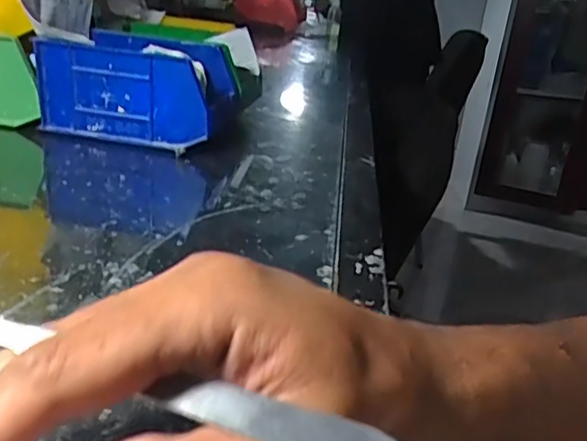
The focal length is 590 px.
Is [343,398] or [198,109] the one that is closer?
[343,398]

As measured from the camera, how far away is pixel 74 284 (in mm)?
326

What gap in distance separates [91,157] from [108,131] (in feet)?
0.106

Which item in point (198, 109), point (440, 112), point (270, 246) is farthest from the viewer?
point (440, 112)

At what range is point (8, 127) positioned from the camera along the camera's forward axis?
0.573 metres

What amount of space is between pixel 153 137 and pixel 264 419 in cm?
44.5

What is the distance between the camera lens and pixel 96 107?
21.72 inches

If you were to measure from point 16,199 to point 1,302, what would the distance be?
0.340m

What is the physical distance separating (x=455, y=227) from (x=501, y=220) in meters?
0.242

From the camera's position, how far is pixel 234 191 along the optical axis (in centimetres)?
47.2

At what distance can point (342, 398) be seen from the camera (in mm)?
149

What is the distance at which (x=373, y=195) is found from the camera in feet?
1.688

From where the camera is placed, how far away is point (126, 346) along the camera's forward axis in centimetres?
13.6

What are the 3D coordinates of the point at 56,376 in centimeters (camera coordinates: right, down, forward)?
(-5.2, 3.4, 12.9)

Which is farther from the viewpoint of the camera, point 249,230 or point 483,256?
point 483,256

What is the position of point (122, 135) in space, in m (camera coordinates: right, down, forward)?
(-0.160, -0.079, 0.554)

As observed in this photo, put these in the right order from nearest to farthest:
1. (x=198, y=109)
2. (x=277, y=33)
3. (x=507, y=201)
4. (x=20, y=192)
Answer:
(x=198, y=109)
(x=20, y=192)
(x=277, y=33)
(x=507, y=201)

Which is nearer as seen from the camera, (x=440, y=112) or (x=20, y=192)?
(x=20, y=192)

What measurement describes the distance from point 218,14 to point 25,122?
1.093 metres

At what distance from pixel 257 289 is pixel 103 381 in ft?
0.138

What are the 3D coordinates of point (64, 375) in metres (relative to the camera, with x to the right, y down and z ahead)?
(-0.050, 0.034, 0.130)

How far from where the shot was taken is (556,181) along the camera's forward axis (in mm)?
2730

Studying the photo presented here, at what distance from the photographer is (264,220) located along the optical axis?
0.427 metres
